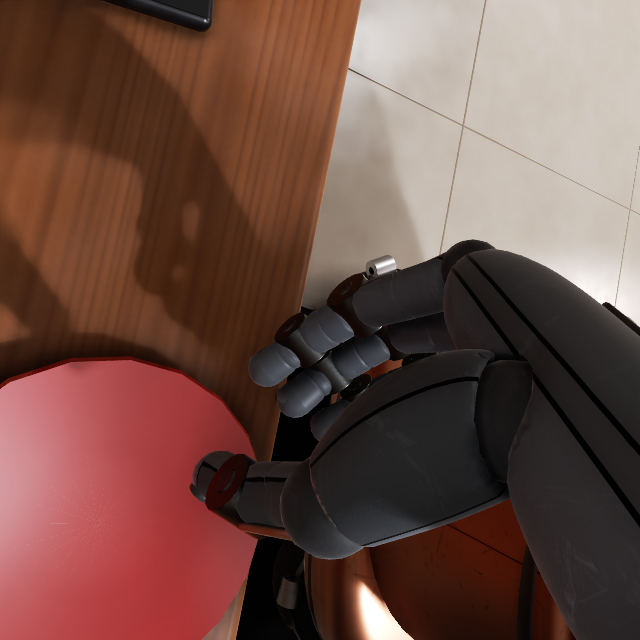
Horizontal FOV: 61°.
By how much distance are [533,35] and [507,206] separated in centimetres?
33.5

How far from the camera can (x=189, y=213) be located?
0.635ft

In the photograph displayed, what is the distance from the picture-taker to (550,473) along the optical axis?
6.6cm

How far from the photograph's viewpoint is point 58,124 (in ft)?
0.567

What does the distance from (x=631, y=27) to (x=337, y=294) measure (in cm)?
137.4

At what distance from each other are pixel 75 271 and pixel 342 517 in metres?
0.130

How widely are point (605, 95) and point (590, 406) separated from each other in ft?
4.279

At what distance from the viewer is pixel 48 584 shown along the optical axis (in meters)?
0.172

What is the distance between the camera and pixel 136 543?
184 millimetres

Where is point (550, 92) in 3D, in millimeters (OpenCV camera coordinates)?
(451, -445, 1058)

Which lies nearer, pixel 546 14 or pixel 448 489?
pixel 448 489

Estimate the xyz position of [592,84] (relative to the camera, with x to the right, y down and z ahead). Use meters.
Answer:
(0.563, -0.486, 1.117)

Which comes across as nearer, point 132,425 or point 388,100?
point 132,425

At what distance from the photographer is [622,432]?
0.206 feet

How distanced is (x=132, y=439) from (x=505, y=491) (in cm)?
13.7

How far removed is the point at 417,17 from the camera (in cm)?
90.1

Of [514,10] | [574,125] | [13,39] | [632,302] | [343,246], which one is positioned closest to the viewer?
[13,39]

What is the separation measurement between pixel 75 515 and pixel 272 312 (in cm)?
9.6

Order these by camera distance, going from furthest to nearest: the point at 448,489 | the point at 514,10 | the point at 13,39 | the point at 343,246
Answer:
the point at 514,10
the point at 343,246
the point at 13,39
the point at 448,489

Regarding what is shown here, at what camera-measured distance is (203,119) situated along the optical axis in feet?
0.640

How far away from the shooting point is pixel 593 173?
1.127 meters

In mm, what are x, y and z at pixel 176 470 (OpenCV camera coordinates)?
(-50, 53, 189)

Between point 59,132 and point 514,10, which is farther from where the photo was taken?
point 514,10
